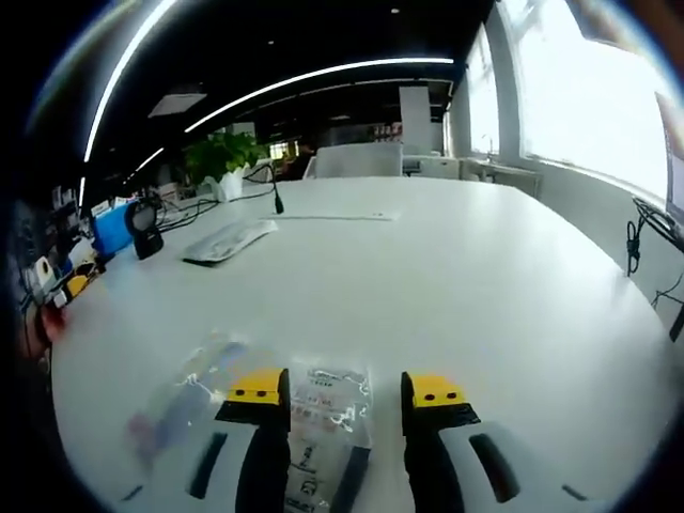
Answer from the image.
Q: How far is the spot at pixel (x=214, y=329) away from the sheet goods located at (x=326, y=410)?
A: roughly 13.1cm
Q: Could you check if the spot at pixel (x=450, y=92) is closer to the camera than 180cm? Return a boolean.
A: false
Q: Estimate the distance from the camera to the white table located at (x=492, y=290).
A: roughly 19.5cm
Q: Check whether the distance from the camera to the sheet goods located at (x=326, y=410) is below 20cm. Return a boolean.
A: true
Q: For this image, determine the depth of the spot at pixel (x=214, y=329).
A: roughly 17.2cm
